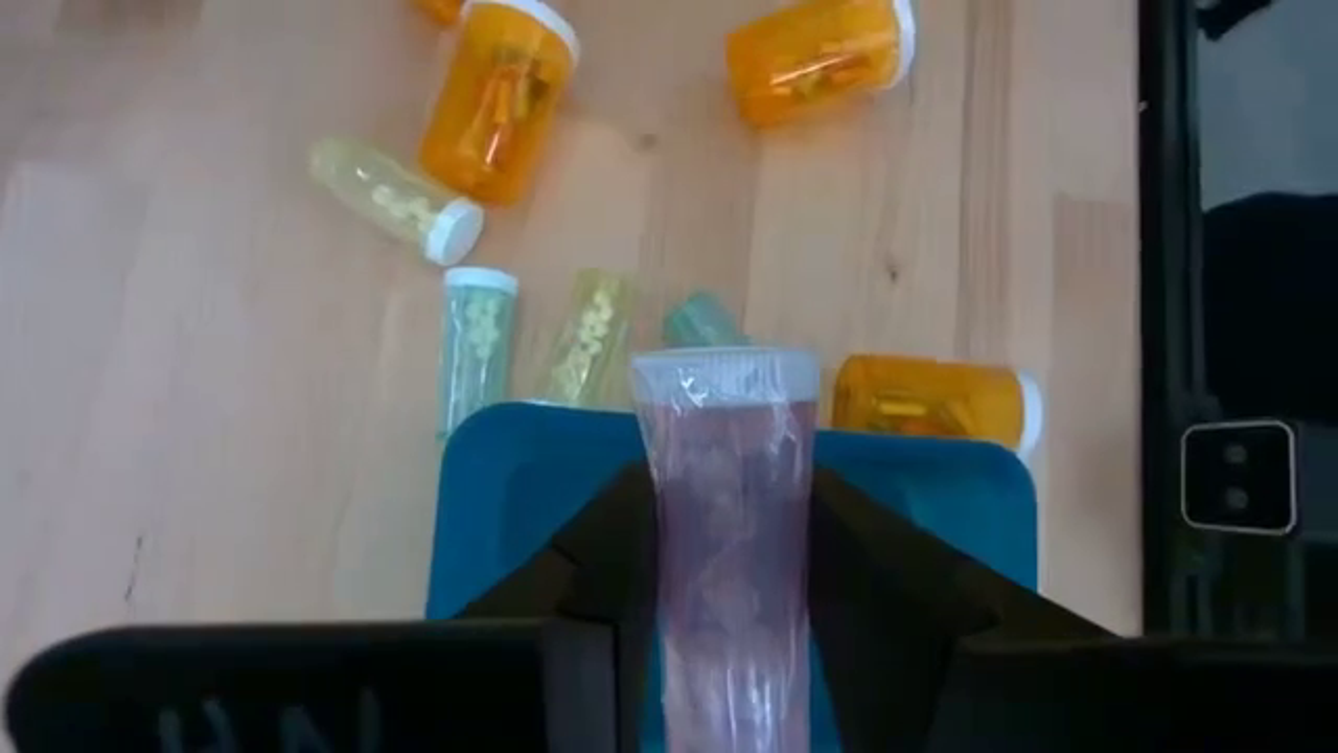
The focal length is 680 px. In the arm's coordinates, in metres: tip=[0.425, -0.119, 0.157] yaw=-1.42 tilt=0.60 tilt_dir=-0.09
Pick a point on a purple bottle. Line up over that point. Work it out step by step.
Purple bottle: pixel (728, 521)
Going straight down, the gripper lands at: (737, 501)
Gap right in the image ≈ -0.006 m
Gap up in the image ≈ -0.004 m
Image right, in the arm's axes = (cos(yaw), sin(yaw)) = (cos(-1.42), sin(-1.42)) = (0.150, -0.989)
Image up, in the arm's axes = (-sin(yaw), cos(yaw)) = (0.989, 0.150)
Move = gap right × image right + gap up × image up = -0.006 × (0.150, -0.989) + (-0.004) × (0.989, 0.150) = (-0.005, 0.005) m
Target = tip + move = (0.425, -0.119) + (-0.005, 0.005) = (0.420, -0.114) m
Length of the move = √((-0.005)² + 0.005²) = 0.007 m
Lined up before the move (within 0.02 m)? 0.007 < 0.02, so yes
